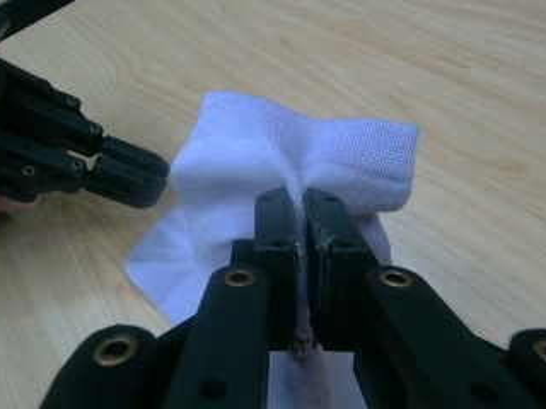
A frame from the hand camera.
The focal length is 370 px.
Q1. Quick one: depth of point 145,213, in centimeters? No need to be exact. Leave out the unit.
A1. 25

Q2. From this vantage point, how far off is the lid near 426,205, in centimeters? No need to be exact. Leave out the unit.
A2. no lid visible

